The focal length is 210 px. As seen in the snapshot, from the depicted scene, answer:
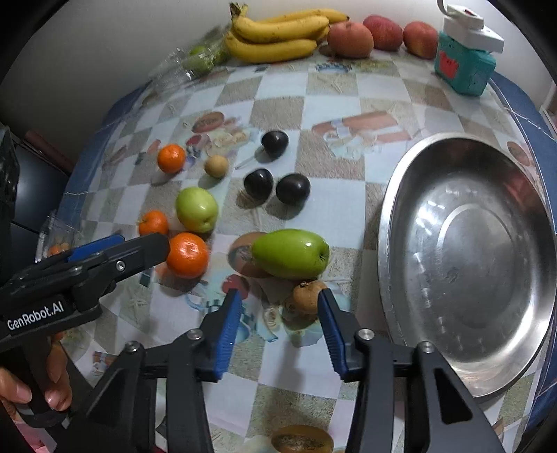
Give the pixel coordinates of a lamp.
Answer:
[465, 66]

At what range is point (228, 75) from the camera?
28.2 centimetres

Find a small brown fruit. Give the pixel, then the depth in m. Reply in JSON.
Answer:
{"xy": [308, 296], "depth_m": 0.139}

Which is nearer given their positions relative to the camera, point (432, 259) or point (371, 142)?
point (432, 259)

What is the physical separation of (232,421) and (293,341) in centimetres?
10.3

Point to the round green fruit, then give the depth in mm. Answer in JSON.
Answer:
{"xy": [197, 209], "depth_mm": 173}

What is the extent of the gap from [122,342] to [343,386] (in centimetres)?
25.8

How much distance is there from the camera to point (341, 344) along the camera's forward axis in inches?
2.88

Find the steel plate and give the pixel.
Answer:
(470, 258)

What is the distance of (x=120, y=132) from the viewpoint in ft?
1.13

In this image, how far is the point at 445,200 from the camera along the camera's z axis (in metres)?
0.15

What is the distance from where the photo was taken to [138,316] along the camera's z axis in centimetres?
19.8

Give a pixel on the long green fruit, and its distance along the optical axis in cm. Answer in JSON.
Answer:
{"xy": [291, 258], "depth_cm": 14.0}

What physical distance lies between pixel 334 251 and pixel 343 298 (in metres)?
0.04

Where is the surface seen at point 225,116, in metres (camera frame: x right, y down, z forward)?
(-0.069, -0.164, 0.246)

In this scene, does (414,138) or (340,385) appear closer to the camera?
(340,385)

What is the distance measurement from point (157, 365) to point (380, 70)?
376 millimetres

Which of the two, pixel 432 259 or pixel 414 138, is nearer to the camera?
pixel 432 259

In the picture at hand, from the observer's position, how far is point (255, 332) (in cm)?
16.4

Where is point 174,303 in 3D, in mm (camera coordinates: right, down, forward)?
(-103, 64, 190)

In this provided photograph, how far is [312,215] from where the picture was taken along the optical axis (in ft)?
0.59

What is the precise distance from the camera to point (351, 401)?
126mm
